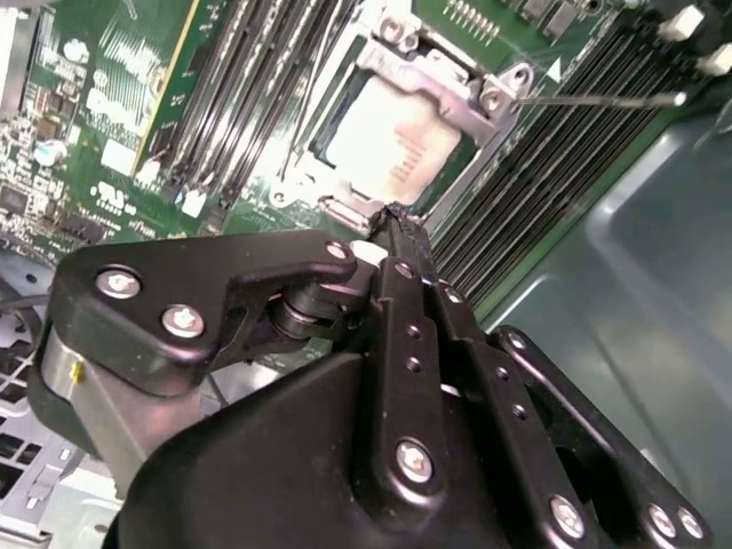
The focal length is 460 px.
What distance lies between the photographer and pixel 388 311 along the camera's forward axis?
0.098 m

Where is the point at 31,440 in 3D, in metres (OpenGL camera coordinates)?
(-0.164, -0.084, -0.221)

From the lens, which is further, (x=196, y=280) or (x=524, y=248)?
(x=524, y=248)

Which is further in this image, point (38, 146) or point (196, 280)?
point (38, 146)

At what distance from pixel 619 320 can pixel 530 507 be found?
0.395ft

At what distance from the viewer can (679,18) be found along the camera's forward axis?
14.8 cm

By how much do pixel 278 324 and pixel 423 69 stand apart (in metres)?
0.108

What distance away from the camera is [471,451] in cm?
8.1

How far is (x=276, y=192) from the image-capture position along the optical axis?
0.659 ft

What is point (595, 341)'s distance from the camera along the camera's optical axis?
16.8cm

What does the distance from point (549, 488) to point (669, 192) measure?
0.502ft

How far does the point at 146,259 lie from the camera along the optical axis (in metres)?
0.079

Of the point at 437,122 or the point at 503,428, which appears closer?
the point at 503,428

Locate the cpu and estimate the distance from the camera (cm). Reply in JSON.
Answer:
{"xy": [387, 143], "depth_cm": 18.1}

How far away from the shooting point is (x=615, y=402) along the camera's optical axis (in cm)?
14.8

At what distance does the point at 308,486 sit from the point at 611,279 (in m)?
0.157

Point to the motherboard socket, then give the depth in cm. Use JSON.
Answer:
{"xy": [452, 87], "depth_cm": 16.5}

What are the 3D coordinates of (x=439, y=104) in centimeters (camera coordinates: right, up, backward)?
(2.9, 6.3, -17.2)

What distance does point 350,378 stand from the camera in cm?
8.4
